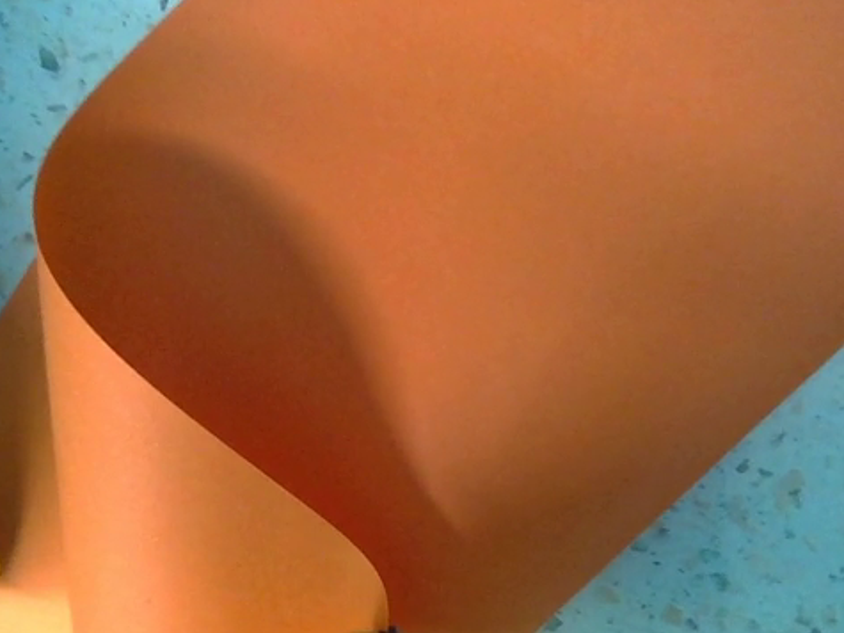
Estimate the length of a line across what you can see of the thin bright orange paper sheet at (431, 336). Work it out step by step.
True size ≈ 10.0 cm
Edge pixels: (151, 36), (625, 545)
Size in the image = √((625 − 151)² + (545 − 36)²) = 696 px
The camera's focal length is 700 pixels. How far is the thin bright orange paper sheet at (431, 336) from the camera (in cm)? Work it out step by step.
Depth = focal length × true size / size in the image = 700 × 10.0 / 696 = 10.1 cm
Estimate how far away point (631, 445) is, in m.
0.095
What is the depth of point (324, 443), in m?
0.104
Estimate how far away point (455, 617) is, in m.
0.104
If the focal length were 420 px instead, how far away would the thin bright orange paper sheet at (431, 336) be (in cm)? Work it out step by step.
Depth = focal length × true size / size in the image = 420 × 10.0 / 696 = 6.0 cm
